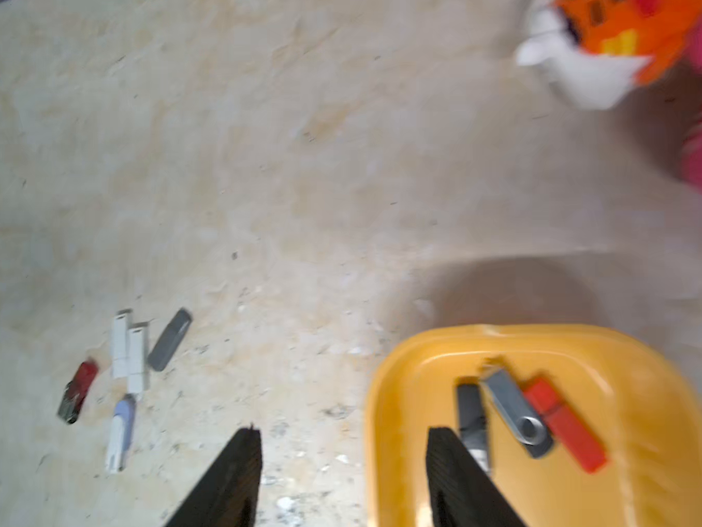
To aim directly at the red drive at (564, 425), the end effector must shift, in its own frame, down.
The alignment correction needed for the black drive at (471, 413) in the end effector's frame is 9.6cm to the right and 11.1cm down.
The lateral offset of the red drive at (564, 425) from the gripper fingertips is 14.7cm to the right.
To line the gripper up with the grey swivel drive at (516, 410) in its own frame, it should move 12.0cm to the right and 10.0cm down.
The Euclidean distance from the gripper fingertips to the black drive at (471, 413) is 18.0cm.
